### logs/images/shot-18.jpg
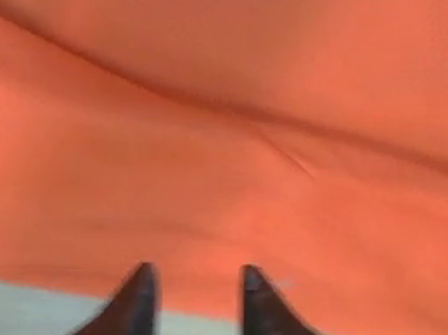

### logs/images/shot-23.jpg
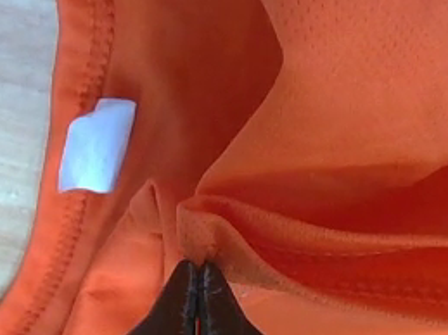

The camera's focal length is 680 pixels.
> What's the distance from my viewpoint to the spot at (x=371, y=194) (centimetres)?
Approximately 16.5 cm
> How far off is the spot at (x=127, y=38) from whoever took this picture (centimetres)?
Approximately 15.9 cm
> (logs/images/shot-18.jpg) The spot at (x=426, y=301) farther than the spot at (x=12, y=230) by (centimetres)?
Approximately 9.5 cm
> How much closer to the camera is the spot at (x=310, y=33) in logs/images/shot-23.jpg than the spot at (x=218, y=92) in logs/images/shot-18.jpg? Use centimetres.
14.7 cm
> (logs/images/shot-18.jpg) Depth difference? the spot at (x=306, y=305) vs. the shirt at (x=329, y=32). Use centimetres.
Approximately 6.2 cm
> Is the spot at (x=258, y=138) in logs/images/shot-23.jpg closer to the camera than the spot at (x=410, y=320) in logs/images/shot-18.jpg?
Yes
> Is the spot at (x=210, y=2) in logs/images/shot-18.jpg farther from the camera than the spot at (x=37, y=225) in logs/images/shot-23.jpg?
Yes
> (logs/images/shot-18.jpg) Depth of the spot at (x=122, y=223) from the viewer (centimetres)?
Approximately 29.8 cm
